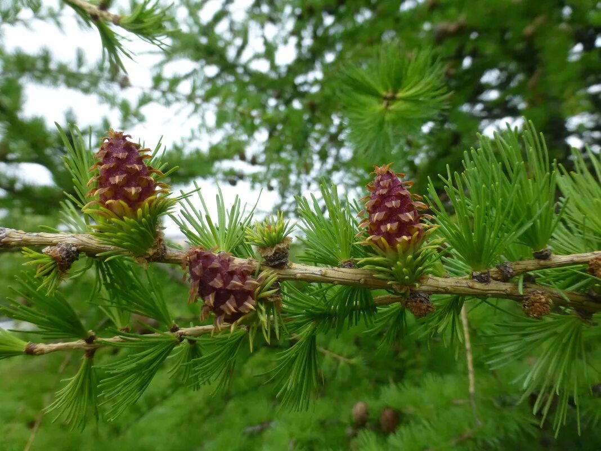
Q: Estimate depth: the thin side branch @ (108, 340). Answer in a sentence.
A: The distance from the camera to the thin side branch @ (108, 340) is 12.9 cm.
